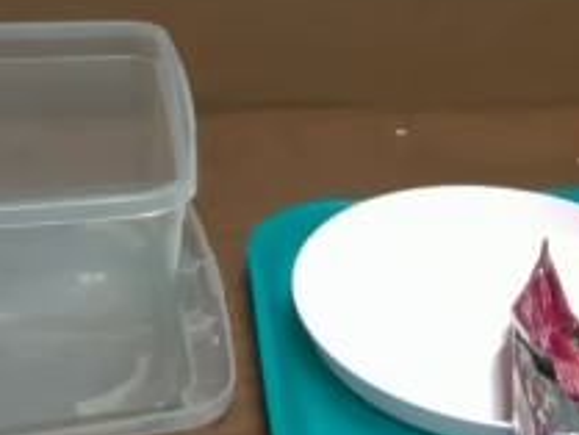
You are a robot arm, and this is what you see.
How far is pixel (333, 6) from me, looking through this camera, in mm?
595 mm
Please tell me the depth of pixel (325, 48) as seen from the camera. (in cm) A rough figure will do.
61 cm
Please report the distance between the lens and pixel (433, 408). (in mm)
333 mm
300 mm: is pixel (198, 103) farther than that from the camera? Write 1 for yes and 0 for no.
1
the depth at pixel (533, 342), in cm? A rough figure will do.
32 cm
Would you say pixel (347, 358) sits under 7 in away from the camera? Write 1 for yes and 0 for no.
0
